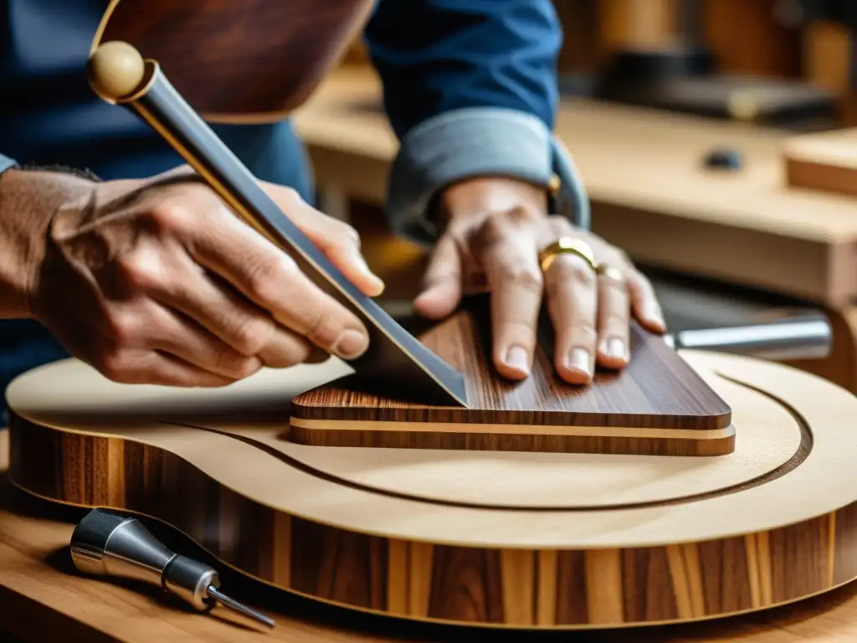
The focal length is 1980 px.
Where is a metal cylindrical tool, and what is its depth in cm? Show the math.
Position in the image: (146, 563)
Endpoints: (74, 530), (274, 622)
Span in pixels = √((274 - 74)² + (622 - 530)²) = 220 px
True span ≈ 10.0 cm
Distance = focal length × true span / span in pixels = 1980 × 10.0 / 220 = 90.0 cm
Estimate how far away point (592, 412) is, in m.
0.956
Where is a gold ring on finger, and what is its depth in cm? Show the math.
Position in the image: (567, 249)
Endpoints: (539, 254), (594, 253)
Span in pixels = √((594 - 539)² + (254 - 253)²) = 55 px
True span ≈ 3.2 cm
Distance = focal length × true span / span in pixels = 1980 × 3.2 / 55 = 115.2 cm
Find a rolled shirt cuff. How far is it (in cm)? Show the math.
Position in the image: (474, 156)
Endpoints: (390, 179), (561, 145)
Span in pixels = √((561 - 390)² + (179 - 145)²) = 174 px
True span ≈ 11.9 cm
Distance = focal length × true span / span in pixels = 1980 × 11.9 / 174 = 135.4 cm
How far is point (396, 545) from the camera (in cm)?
85.3
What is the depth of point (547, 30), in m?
1.479
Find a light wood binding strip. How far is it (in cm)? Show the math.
Position in the image: (512, 428)
Endpoints: (289, 421), (732, 434)
Span in pixels = √((732 - 289)² + (434 - 421)²) = 443 px
True span ≈ 21.4 cm
Distance = focal length × true span / span in pixels = 1980 × 21.4 / 443 = 95.6 cm
